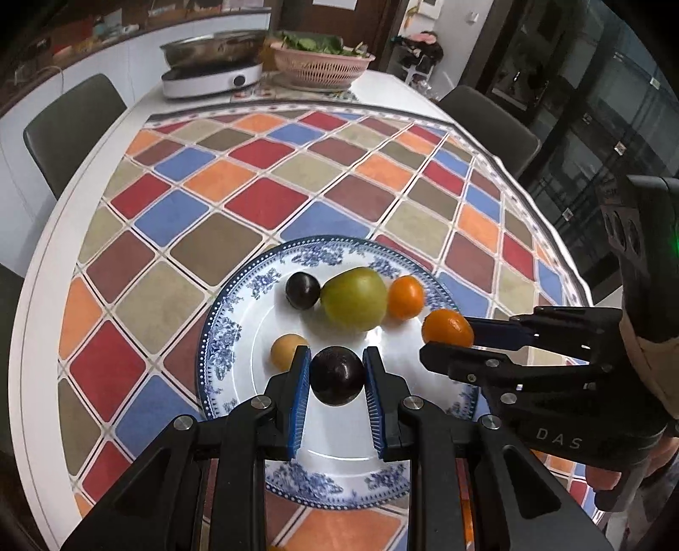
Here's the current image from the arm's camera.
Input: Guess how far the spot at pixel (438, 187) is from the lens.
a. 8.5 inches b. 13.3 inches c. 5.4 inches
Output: b
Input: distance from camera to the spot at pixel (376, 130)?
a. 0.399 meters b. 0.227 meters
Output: a
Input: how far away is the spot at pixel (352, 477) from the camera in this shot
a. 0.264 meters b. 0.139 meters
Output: b
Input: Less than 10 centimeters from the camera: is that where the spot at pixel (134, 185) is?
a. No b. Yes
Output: a
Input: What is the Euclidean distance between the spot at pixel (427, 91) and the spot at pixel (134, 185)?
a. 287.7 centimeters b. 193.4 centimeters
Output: b
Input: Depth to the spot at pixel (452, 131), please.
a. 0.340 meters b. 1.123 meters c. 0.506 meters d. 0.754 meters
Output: c
